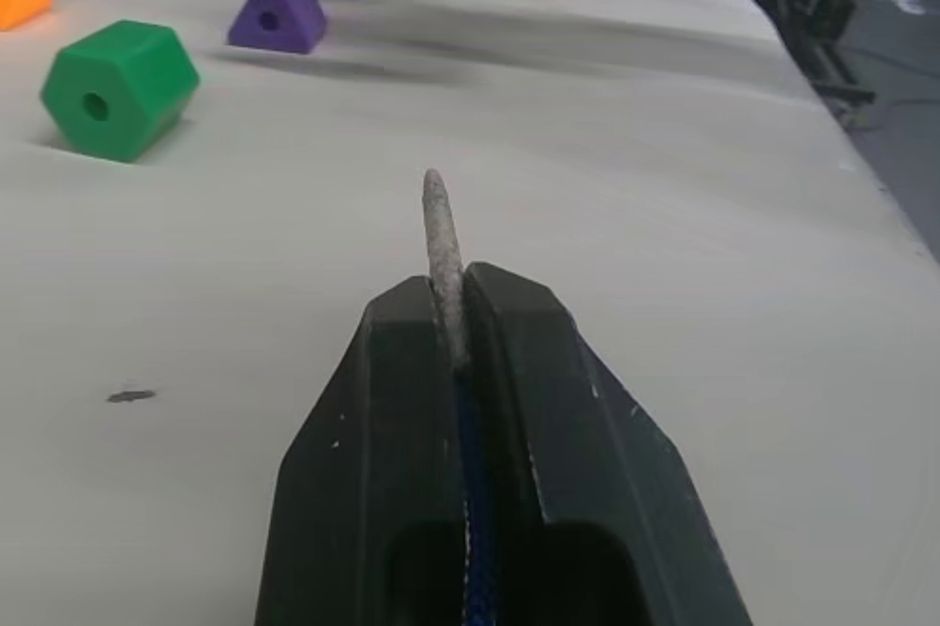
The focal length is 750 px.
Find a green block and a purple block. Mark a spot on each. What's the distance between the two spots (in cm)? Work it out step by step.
Green block: at (116, 89), depth ≈ 18.6 cm
Purple block: at (280, 17), depth ≈ 26.3 cm
Gap in the image plane ≈ 5.0 cm
Depth gap = 26.3 - 18.6 = 7.7 cm
Straight-line distance = sqrt(gap in the image plane^2 + depth gap^2) = sqrt(5.0^2 + 7.7^2) = 9.2 cm
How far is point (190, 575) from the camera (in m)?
0.103
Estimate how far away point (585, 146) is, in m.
0.226
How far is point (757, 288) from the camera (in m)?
0.172
